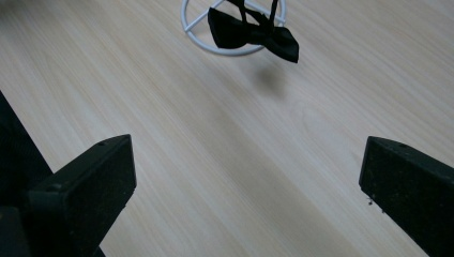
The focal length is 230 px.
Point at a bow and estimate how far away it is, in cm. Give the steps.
Location: (236, 33)
Edge pixels: (207, 15), (289, 32)
Apparent size = sqrt((289 - 207)^2 + (32 - 15)^2) = 84 px
True size ≈ 8.2 cm
Distance from the camera = focal length * true size / apparent size = 230 * 8.2 / 84 = 22.5 cm
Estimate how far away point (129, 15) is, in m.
0.31
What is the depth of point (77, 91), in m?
0.28
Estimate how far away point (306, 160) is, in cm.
24.5
